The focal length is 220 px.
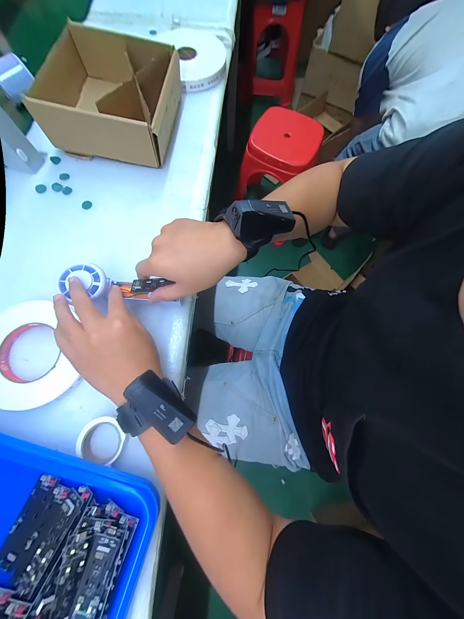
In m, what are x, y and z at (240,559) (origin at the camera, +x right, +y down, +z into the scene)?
(0.008, 0.232, 0.205)

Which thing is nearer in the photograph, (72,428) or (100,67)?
(72,428)

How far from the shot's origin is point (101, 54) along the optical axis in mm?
396

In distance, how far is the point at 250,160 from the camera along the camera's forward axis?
852 millimetres

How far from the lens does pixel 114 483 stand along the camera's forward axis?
23.9 cm

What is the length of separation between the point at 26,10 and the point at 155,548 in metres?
2.134

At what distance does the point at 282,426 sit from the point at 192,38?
0.842 m

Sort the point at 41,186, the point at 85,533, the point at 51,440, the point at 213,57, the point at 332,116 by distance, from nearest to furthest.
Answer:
the point at 85,533
the point at 51,440
the point at 41,186
the point at 213,57
the point at 332,116

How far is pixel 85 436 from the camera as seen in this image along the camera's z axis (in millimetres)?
271

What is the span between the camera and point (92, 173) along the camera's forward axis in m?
0.385

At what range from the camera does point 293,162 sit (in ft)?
2.758

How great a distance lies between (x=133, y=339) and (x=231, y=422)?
28.1cm

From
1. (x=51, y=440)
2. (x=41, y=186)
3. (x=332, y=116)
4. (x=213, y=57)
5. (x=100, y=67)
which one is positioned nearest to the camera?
(x=51, y=440)

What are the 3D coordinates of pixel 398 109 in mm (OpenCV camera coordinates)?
(416, -500, 550)

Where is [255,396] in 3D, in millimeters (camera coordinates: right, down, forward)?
(47, 177, 448)

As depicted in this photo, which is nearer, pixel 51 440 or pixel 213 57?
pixel 51 440

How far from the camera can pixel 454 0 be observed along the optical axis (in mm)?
534

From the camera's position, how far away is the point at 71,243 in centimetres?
36.3

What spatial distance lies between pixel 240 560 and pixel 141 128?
53.6 centimetres

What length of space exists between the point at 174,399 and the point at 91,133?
1.361ft

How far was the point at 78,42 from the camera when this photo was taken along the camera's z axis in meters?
0.381

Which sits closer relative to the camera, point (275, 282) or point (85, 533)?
point (85, 533)
